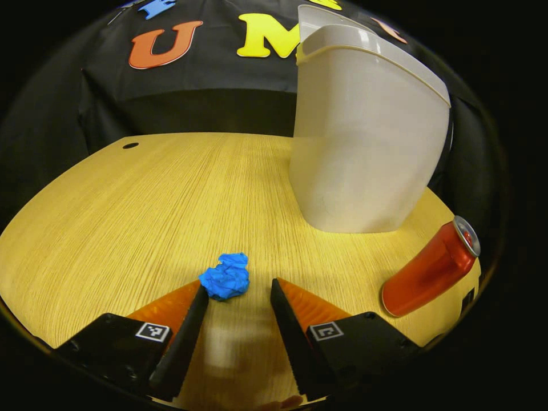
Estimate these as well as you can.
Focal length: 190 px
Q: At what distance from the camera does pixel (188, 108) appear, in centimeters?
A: 47.6
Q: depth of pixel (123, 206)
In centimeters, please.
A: 18.8
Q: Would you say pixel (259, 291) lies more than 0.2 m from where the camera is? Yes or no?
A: no
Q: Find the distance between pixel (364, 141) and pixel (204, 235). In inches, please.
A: 7.5
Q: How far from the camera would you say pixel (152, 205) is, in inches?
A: 8.0
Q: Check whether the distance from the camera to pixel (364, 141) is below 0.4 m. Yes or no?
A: yes
